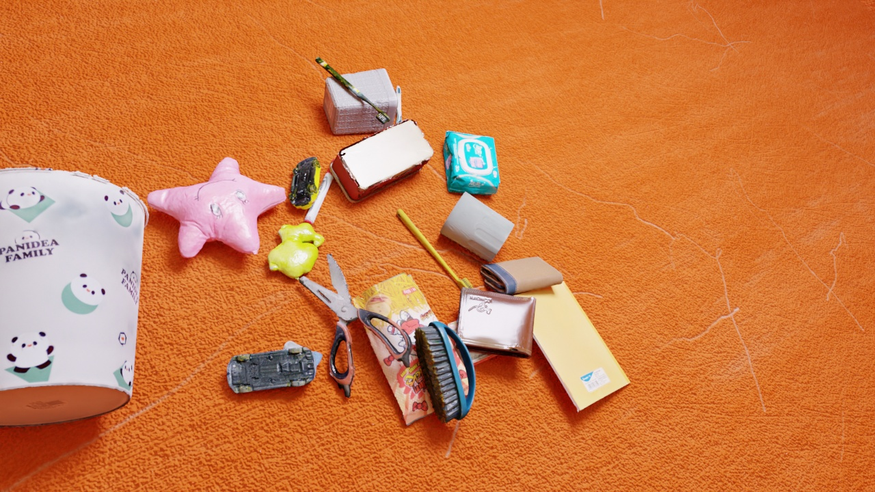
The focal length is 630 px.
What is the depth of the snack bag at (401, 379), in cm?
94.6
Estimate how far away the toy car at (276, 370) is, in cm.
87.2
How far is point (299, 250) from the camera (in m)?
0.974
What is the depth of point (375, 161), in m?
1.053
